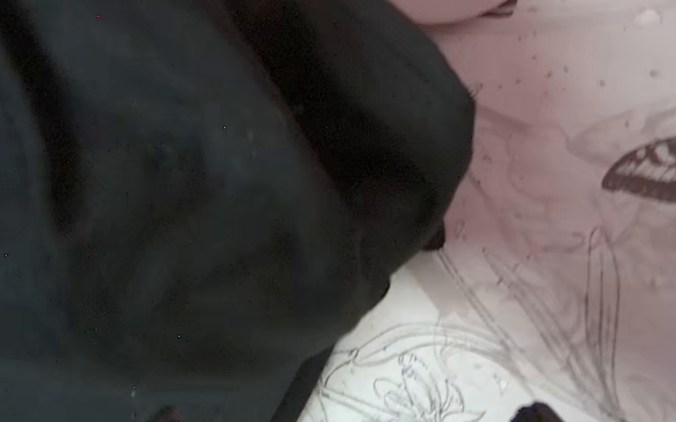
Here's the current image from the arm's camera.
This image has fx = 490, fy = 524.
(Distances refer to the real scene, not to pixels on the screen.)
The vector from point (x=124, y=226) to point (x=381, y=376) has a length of 12.5 cm.
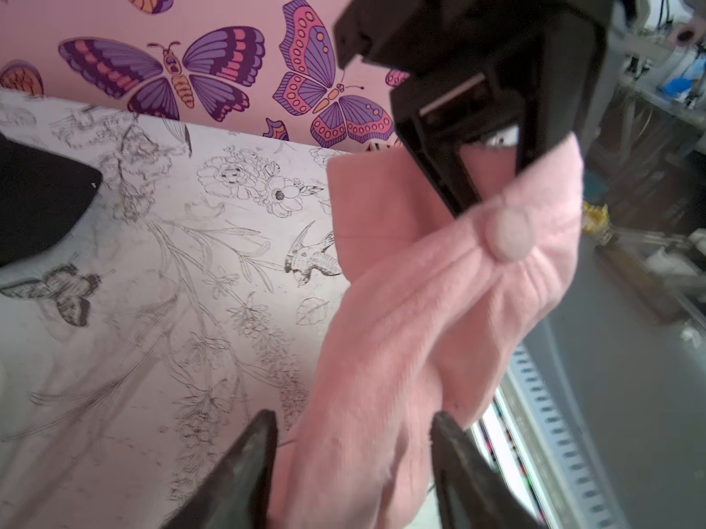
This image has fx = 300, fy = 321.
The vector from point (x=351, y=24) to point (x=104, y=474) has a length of 31.7 cm.
